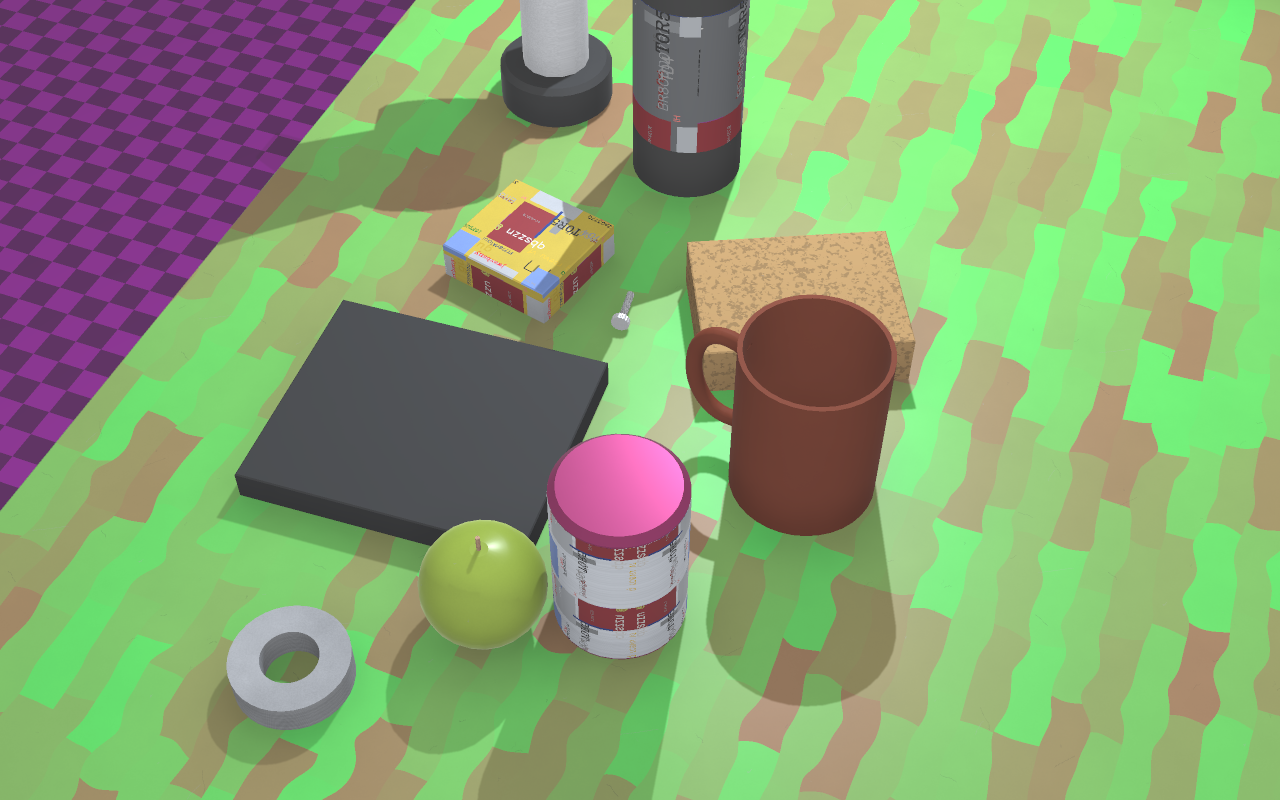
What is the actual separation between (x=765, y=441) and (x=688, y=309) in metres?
0.192

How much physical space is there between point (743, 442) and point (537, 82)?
37.7 cm

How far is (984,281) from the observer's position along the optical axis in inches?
42.84

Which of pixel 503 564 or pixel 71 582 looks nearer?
pixel 503 564

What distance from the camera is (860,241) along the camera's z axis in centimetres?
106.1

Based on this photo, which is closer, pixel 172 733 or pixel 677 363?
pixel 172 733

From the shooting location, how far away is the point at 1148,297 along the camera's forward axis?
1.079 meters

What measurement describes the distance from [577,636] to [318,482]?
18.3 centimetres

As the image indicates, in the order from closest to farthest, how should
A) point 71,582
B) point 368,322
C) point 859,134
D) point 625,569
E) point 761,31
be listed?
point 625,569, point 71,582, point 368,322, point 859,134, point 761,31

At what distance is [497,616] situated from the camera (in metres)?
0.856

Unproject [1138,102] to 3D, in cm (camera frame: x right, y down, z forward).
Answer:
(36.8, -22.0, 121.3)

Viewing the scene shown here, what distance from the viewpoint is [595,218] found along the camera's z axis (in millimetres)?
1087

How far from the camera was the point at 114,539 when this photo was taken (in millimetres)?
946

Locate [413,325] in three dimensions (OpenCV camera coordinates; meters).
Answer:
(-0.142, -0.047, 1.032)

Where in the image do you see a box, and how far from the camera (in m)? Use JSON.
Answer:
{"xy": [422, 427], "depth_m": 0.976}

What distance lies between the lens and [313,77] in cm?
237.6

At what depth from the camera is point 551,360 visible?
1012 millimetres

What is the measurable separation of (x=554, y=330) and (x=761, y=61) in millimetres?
319
